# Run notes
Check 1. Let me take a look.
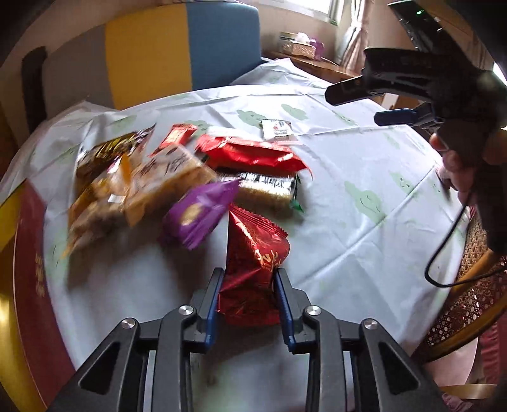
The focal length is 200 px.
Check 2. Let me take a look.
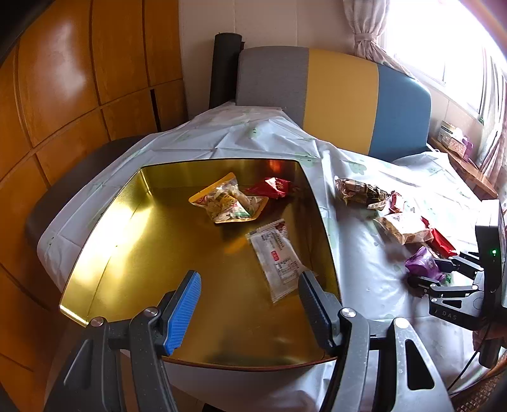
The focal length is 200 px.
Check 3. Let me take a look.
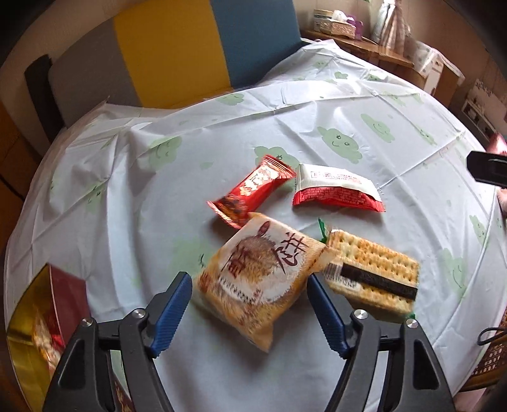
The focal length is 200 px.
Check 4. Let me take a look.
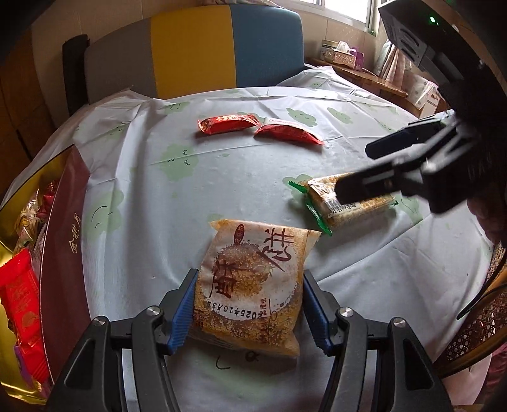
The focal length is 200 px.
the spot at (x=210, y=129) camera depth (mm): 221
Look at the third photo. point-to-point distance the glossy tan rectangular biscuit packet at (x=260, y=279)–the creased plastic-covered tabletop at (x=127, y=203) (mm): 168
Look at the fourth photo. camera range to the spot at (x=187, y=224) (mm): 147
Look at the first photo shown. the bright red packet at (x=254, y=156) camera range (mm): 173
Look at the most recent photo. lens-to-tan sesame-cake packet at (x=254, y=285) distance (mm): 97
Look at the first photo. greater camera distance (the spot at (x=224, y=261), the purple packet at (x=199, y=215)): spot at (x=224, y=261)
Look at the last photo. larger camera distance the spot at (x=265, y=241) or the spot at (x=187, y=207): spot at (x=187, y=207)
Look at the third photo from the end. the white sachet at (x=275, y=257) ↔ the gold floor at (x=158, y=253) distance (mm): 147
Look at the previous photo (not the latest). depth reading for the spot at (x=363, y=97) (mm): 262
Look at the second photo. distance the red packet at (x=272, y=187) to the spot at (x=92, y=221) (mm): 325
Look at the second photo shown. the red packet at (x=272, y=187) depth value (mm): 259
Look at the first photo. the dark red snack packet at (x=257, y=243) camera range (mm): 109
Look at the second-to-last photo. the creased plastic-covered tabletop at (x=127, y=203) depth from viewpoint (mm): 185
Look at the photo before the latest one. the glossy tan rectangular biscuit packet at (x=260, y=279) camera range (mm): 113
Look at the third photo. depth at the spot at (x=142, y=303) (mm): 137
